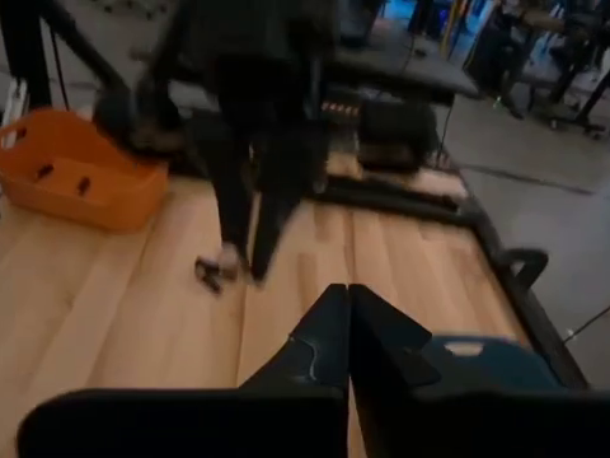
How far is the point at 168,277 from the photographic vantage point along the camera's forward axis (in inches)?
19.58

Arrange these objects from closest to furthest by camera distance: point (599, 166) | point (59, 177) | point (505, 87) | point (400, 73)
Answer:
point (59, 177)
point (400, 73)
point (599, 166)
point (505, 87)

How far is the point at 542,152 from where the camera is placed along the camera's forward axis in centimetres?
366.8

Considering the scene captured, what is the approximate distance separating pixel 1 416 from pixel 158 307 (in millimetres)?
166

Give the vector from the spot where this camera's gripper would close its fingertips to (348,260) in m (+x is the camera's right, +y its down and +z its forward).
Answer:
(0.054, 0.026, 0.492)

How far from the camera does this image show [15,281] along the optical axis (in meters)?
0.442

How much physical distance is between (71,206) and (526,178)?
3.329m

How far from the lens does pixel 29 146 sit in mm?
562

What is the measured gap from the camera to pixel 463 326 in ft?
1.807

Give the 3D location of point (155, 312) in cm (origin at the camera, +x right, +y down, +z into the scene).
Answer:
(-16.6, 9.2, 45.5)

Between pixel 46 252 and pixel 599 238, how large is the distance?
3134 millimetres

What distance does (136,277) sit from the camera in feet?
1.594

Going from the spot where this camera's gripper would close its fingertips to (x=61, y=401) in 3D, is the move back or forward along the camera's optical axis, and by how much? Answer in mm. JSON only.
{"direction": "back", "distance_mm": 74}

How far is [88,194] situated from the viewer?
0.574 metres

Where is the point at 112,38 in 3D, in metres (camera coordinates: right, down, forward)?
(-1.514, -1.492, 3.212)

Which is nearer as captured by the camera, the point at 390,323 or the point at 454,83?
the point at 390,323

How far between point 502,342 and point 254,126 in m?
0.362

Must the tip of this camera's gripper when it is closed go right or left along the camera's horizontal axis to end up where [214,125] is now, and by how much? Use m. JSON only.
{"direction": "left", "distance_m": 0.059}

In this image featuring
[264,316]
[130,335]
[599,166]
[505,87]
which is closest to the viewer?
[130,335]

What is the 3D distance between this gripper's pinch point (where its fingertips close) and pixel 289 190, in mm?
117

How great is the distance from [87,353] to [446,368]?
1.388 feet

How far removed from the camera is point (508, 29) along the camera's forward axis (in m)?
4.247

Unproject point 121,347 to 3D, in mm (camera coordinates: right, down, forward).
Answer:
(-186, 120, 413)

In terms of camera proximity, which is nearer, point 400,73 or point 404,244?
point 404,244

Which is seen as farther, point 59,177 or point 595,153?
point 595,153

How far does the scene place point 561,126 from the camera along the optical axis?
14.376 ft

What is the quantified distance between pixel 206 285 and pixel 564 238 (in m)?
2.720
